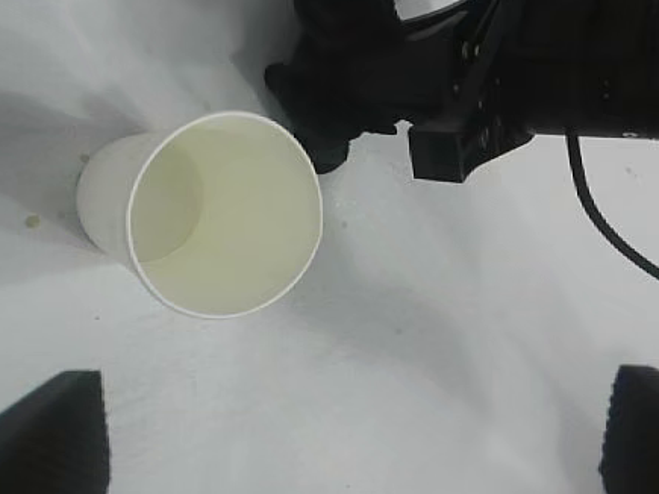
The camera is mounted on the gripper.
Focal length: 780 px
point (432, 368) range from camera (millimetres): 433
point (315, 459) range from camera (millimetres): 392
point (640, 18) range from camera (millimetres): 244
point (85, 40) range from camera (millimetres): 299
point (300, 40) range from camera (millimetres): 344
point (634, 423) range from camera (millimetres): 111
